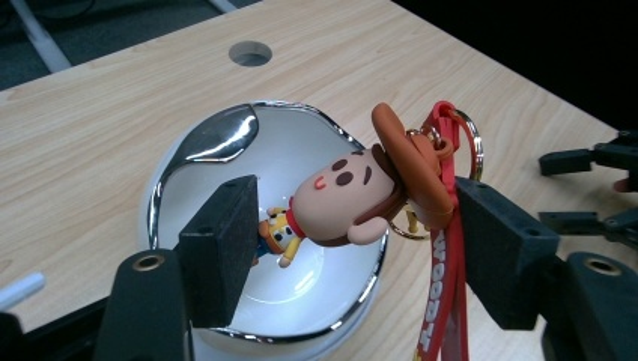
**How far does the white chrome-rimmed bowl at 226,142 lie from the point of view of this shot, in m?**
Approx. 0.149 meters

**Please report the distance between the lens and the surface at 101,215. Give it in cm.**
Approx. 24.7 centimeters

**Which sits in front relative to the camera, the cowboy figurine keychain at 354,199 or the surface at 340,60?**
The cowboy figurine keychain at 354,199

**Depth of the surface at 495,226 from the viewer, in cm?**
Approx. 7.4 centimeters

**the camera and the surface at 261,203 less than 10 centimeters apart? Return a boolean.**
False

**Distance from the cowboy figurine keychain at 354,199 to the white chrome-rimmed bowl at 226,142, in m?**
Approx. 0.085 meters

